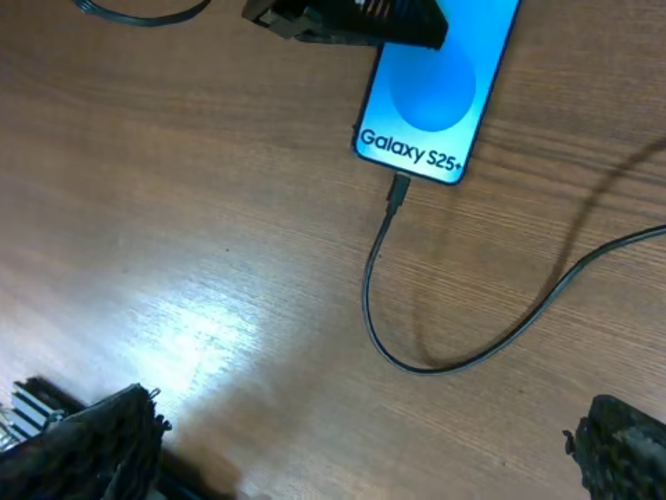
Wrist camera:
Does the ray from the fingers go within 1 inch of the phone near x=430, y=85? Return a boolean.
false

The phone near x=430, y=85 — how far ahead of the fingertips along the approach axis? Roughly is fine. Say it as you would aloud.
nine inches

